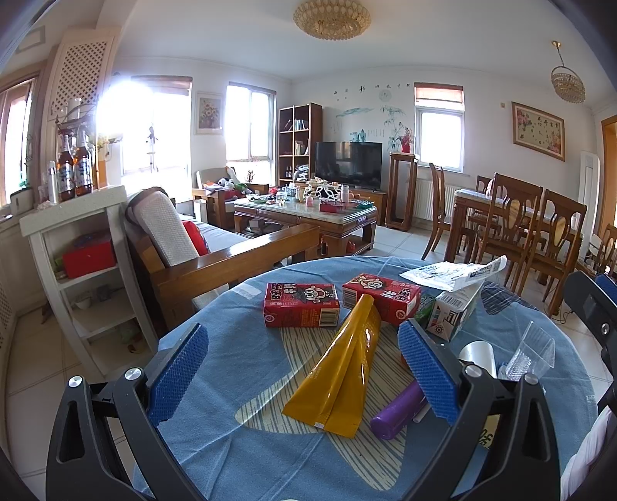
Looking through the camera, pixel column 437, row 246 is about 2.56 m away.
From where the picture was taken, the red drink cartons located at column 302, row 305 is about 0.27 m away.
Subtracting the depth of pixel column 316, row 210 from that of pixel column 283, row 64 gives 1.13 m.
Pixel column 321, row 264 appears at a camera distance of 0.41 m.
The estimated distance from pixel column 437, row 246 to the red drink cartons located at column 302, row 305 is 2.81 m.
In this image, the depth of pixel column 282, row 380 is roughly 0.20 m.
Of the two, pixel column 352, row 223 and pixel column 159, row 92, the one nearest the camera is pixel column 352, row 223.
Pixel column 321, row 264 lies at a distance from pixel column 352, row 223 of about 1.68 m.
